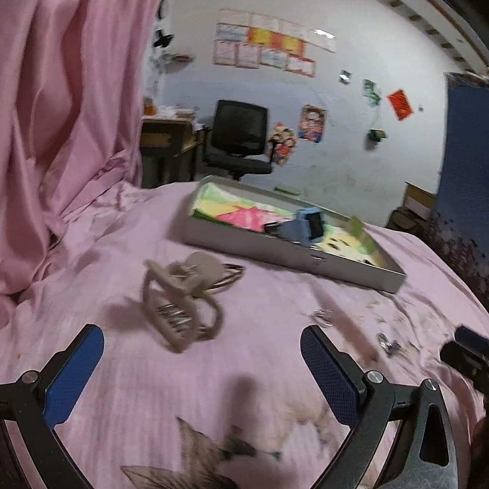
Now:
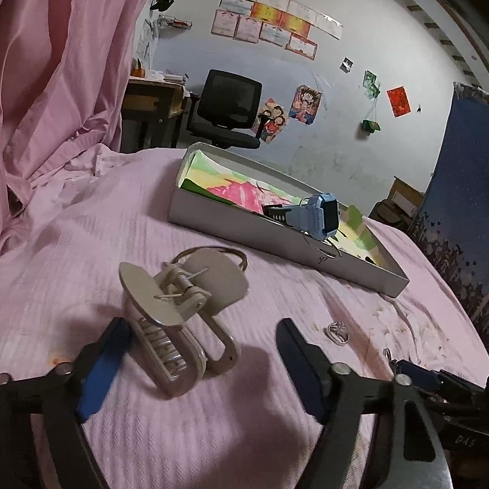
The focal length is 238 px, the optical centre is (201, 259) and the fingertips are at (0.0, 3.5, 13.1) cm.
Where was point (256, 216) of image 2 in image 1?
[252, 232]
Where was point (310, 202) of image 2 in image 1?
[297, 215]
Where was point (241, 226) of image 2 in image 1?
[243, 243]
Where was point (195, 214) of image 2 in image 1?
[205, 236]
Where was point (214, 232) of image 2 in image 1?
[221, 249]
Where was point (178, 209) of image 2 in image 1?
[191, 233]
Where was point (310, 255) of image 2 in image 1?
[304, 261]
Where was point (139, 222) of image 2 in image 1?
[161, 245]
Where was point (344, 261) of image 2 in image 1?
[333, 262]
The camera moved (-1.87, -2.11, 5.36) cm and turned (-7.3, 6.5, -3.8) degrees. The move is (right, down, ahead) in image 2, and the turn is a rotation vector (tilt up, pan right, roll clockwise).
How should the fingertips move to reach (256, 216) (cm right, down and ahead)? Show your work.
In image 1: (252, 232)
Lens distortion: small
With the camera's turn undone = (252, 232) rotated by (7.3, -6.5, 3.8) degrees = (228, 204)
Disparity in x = 228 - 256 = -28 px
Pixels from centre = 228 - 201 = 27 px
Depth = (focal length × move right - pixels from centre × move ahead) / disparity = (238 × (-1.87) - 27 × 5.36) / (-28) = (-445.06 - 144.72) / (-28) = -589.78 / (-28) = 21.1 cm
Right of the camera ≈ 5.0 cm
Down from the camera ≈ -3.9 cm
From the fingertips = (right, down, depth) - fingertips = (5.0, -3.9, 21.1) - (0.0, 3.5, 13.1) = (5.0, -7.4, 8.0) cm
Would the fingertips close on that exact spot? no
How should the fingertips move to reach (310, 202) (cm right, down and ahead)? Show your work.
In image 1: (297, 215)
Lens distortion: too large to triangulate
Depth by eye ≈ 19.6 cm
Right of the camera ≈ 9.9 cm
Down from the camera ≈ -5.2 cm
From the fingertips = (right, down, depth) - fingertips = (9.9, -5.2, 19.6) - (0.0, 3.5, 13.1) = (9.9, -8.7, 6.5) cm
Would the fingertips close on that exact spot? no
